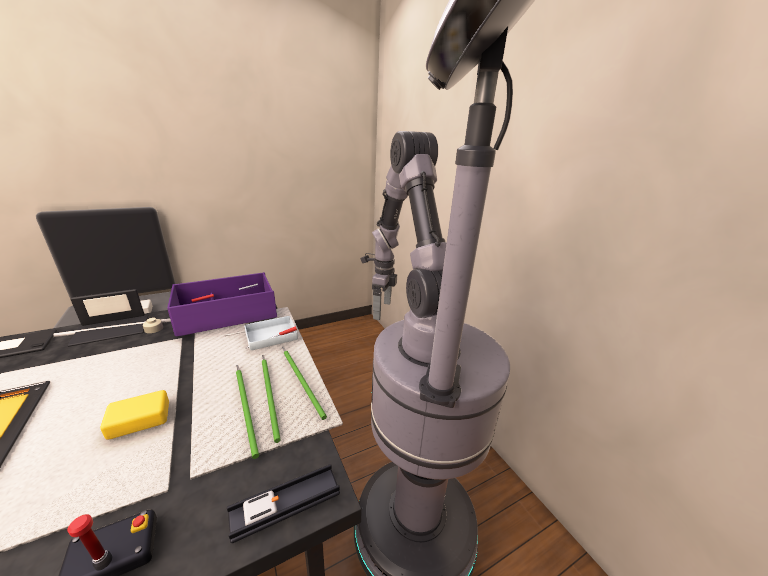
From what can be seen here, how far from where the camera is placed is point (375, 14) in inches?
76.07

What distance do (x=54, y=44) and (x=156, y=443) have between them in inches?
71.95

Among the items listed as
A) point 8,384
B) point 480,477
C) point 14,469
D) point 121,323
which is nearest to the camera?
point 14,469

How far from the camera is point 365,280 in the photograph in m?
2.67

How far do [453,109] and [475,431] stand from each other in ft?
4.64

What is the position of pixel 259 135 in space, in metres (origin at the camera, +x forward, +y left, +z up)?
(1.912, 0.742, 0.909)

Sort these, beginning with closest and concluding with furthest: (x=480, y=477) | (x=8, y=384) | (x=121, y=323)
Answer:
1. (x=8, y=384)
2. (x=121, y=323)
3. (x=480, y=477)

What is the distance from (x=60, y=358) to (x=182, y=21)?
1624 millimetres

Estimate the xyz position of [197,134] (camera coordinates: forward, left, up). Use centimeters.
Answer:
(177.6, 103.2, 85.0)

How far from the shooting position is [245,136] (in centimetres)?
188.2

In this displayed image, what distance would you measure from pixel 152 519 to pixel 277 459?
0.807ft

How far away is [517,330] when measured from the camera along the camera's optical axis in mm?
1383

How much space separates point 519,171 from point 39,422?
1.68 m

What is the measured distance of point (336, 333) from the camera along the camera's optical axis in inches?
99.95

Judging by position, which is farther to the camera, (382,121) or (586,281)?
(382,121)

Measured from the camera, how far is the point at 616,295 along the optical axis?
1.00m

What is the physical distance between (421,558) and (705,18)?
1.59 meters

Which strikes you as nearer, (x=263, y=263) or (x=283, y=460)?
(x=283, y=460)

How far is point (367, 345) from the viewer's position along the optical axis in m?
2.41

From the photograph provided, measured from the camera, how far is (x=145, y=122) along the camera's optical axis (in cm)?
165.9

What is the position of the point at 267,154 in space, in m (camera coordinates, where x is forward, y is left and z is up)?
(1.971, 0.716, 0.820)

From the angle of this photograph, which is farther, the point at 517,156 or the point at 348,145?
the point at 348,145

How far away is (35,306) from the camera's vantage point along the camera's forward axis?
175.8cm
